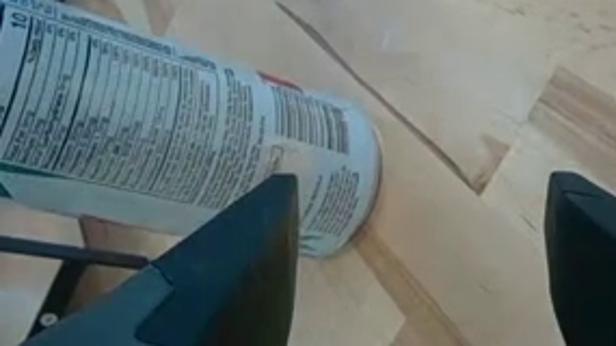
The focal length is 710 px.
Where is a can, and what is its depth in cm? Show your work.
Location: (91, 128)
Edge pixels: (64, 213), (113, 22)
Size in the image = sqrt((113 - 64)**2 + (213 - 22)**2) = 197 px
Physical size ~ 5.3 cm
Depth = focal length * physical size / size in the image = 710 * 5.3 / 197 = 19.1 cm
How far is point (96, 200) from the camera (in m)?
0.19
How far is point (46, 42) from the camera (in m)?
0.17
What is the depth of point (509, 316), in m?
0.19
